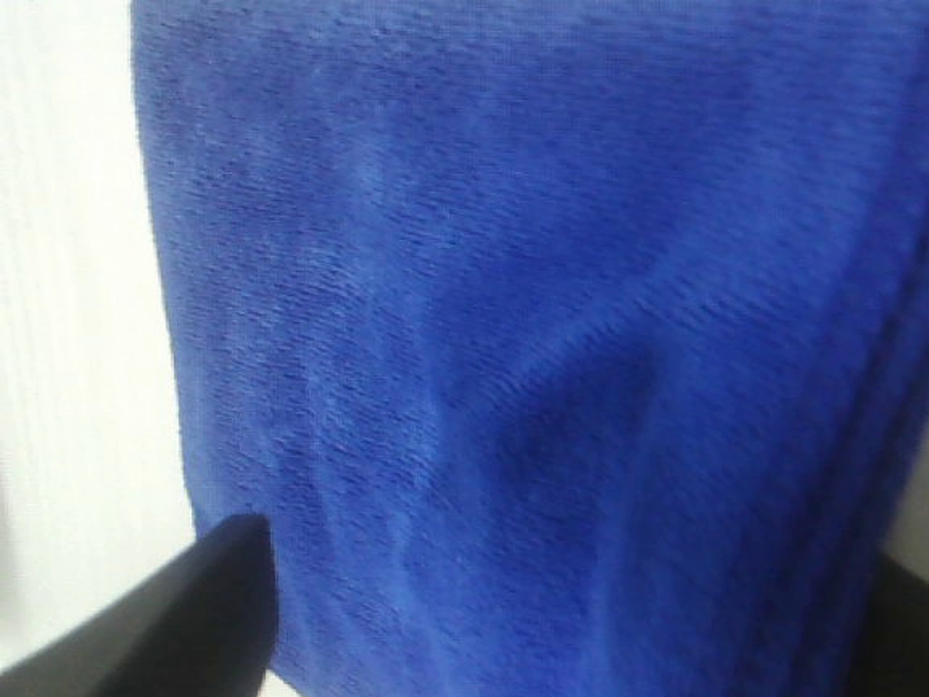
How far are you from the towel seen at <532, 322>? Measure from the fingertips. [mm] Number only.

38

